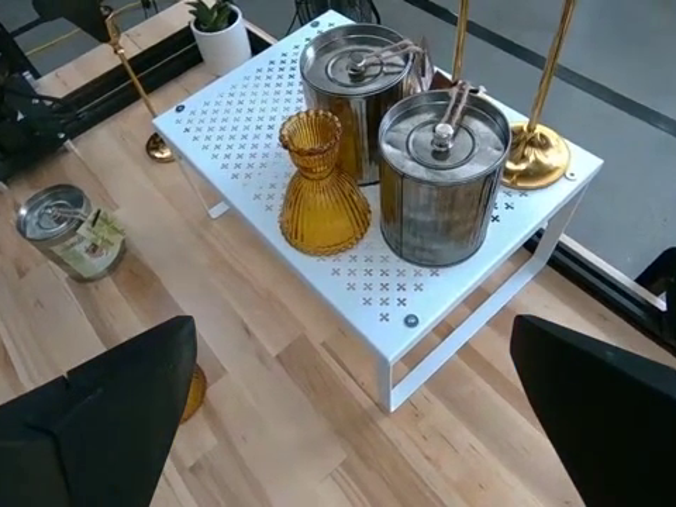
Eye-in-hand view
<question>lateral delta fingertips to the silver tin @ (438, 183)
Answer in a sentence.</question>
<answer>That's 2.1 in right.</answer>
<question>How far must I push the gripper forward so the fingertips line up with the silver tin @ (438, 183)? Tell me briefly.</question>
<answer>Roughly 5.9 in.</answer>
